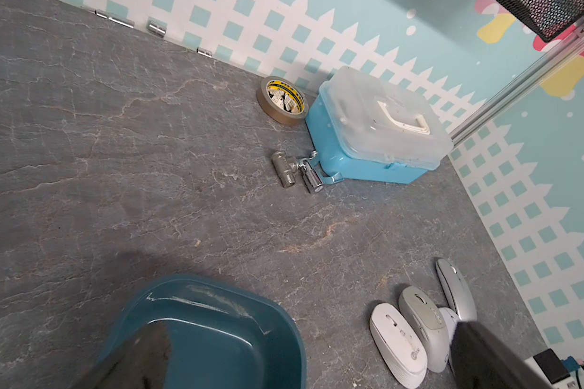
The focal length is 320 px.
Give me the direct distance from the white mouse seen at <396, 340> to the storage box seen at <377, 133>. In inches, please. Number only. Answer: 10.8
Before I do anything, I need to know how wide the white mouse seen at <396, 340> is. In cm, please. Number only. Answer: 5.4
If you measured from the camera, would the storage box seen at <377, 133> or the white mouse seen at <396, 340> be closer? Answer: white mouse
